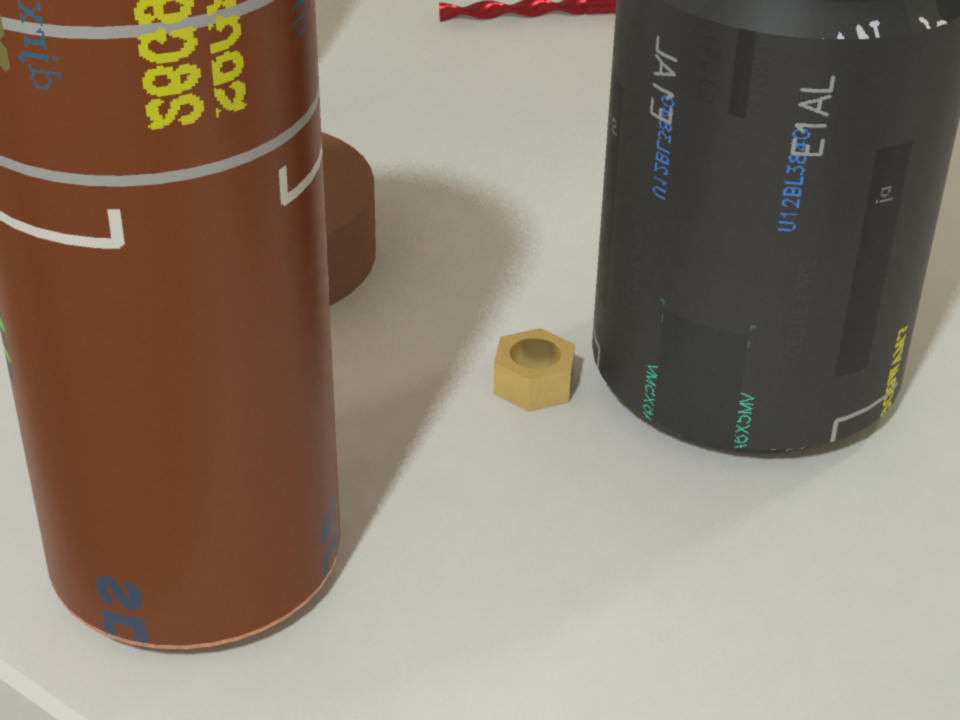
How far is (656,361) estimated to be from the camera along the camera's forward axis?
1.034 feet

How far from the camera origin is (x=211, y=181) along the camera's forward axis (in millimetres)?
224

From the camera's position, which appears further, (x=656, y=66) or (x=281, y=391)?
(x=656, y=66)

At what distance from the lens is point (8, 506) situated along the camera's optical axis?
30.9cm

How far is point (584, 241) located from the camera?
1.274 feet

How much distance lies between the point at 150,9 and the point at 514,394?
0.15 m

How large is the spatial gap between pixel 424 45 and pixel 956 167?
0.16 metres

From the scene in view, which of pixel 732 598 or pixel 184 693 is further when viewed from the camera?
pixel 732 598

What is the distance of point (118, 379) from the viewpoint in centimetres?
24.0

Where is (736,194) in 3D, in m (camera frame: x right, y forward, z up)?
(0.045, 0.285, 0.029)

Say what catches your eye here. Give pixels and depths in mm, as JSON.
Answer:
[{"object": "nut", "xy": [534, 369], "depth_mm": 333}]

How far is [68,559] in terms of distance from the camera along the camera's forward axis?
0.889ft

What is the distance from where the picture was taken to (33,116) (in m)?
0.22

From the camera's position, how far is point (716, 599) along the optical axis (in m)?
0.29

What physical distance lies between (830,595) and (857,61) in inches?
3.78

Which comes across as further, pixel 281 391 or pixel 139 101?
pixel 281 391

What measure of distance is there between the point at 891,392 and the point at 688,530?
2.12 inches

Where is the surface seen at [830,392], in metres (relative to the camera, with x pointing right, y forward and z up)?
(0.068, 0.311, -0.006)
